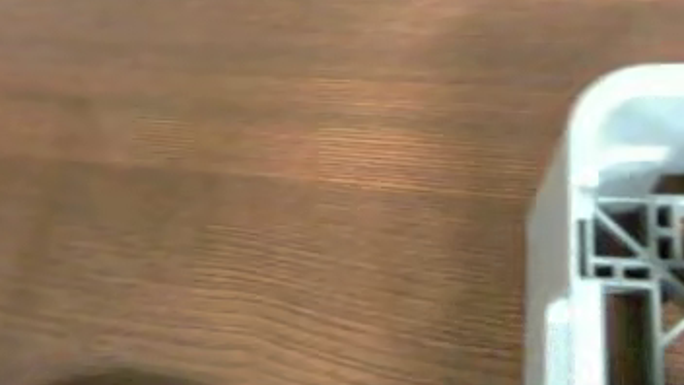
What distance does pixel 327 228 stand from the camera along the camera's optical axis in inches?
12.42

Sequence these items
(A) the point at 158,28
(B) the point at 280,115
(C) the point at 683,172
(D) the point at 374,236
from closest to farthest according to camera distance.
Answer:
(C) the point at 683,172 < (D) the point at 374,236 < (B) the point at 280,115 < (A) the point at 158,28

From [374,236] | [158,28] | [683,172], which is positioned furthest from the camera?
[158,28]

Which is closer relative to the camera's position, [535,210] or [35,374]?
[535,210]

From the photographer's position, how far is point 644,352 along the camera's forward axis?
0.261m

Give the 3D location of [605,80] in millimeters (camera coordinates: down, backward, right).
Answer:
(-35, -204, 83)

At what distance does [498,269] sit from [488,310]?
1.9cm

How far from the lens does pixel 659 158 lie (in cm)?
23.8

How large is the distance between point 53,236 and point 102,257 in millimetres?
36

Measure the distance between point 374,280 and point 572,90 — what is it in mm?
135

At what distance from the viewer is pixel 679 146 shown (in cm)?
23.2

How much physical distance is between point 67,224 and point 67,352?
72mm

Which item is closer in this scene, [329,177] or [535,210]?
[535,210]

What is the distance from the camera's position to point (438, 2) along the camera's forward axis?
0.348m

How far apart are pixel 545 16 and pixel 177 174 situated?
21.2 centimetres

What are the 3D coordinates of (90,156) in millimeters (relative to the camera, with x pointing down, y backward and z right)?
(-21, -359, -146)

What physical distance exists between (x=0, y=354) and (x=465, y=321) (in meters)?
0.243

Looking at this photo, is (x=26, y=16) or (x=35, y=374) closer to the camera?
(x=35, y=374)

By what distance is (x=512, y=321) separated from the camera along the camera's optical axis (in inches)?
11.15

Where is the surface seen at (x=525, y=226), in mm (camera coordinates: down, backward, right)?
(16, -295, 84)

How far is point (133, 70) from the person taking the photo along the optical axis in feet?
1.226

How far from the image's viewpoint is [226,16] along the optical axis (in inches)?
14.70

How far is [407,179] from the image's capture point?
0.316 m
